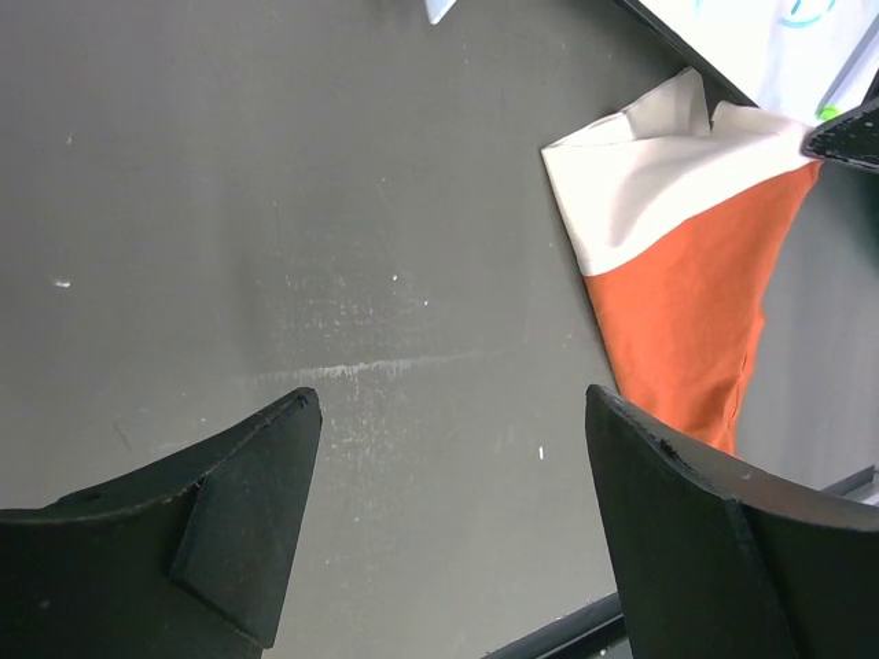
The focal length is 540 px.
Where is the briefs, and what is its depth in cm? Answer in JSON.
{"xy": [687, 316], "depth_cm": 36.1}
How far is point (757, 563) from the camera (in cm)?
6.4
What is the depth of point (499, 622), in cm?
31.9
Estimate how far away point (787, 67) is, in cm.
31.4
